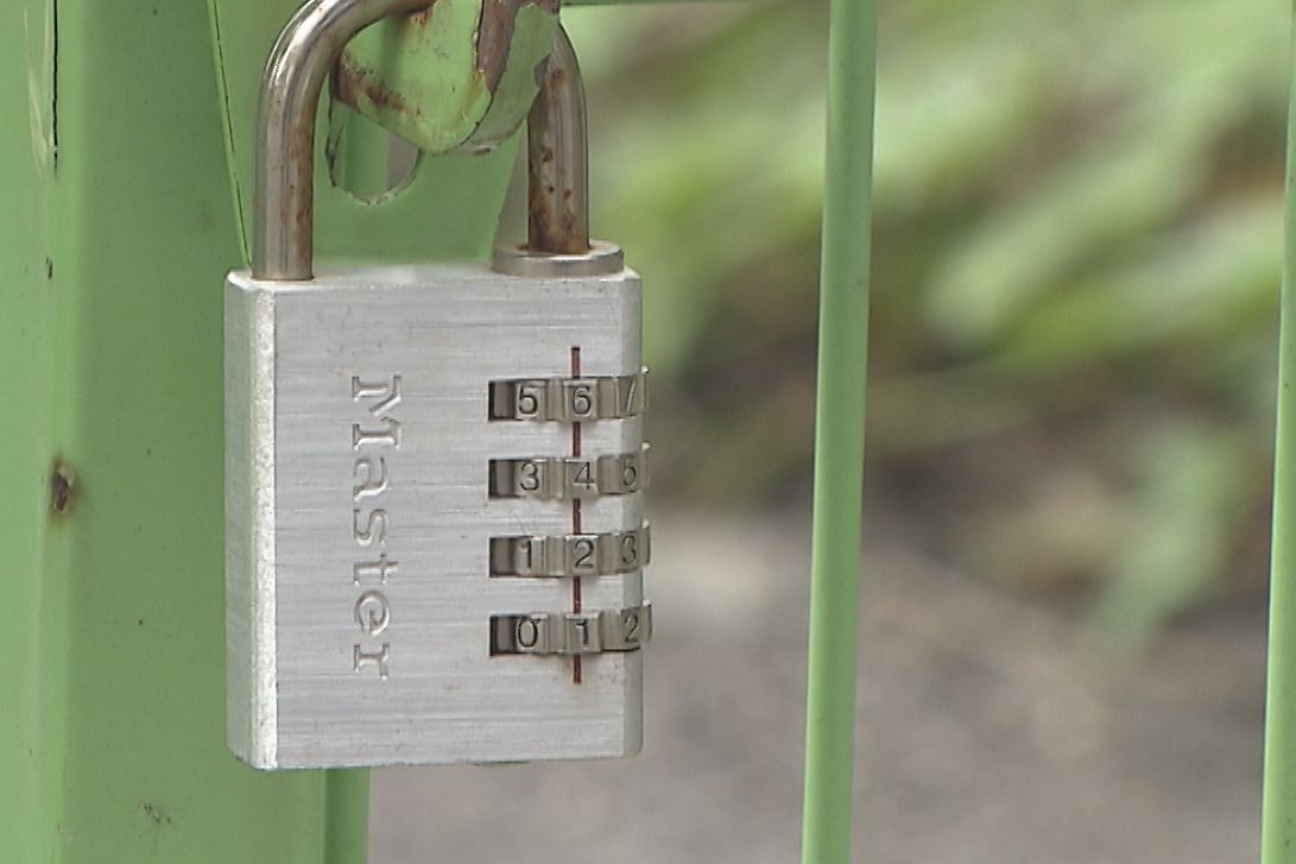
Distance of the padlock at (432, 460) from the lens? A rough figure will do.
about 16 inches
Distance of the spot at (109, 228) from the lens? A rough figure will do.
about 17 inches
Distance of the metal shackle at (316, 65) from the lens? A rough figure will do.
about 16 inches
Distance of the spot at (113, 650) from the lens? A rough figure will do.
about 17 inches
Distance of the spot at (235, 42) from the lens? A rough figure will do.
about 17 inches
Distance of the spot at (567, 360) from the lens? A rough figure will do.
about 16 inches
